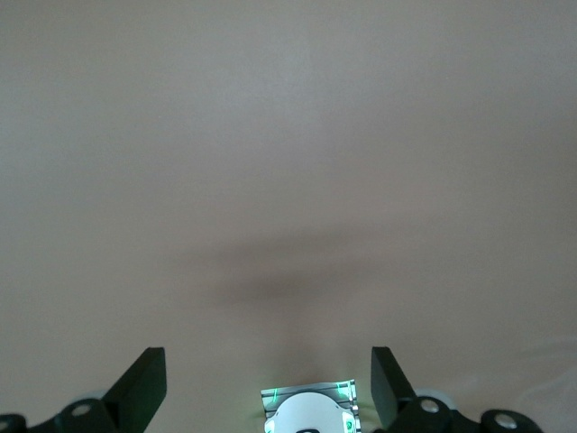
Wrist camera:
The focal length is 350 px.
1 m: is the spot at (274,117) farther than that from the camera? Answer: nope
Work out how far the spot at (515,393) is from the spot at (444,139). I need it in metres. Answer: 0.549 m
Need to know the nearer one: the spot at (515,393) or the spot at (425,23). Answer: the spot at (425,23)
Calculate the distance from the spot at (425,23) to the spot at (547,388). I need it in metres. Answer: 0.750 m
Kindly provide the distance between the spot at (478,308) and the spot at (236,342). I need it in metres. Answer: 0.478 m
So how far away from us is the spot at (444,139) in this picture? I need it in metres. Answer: 0.606 m
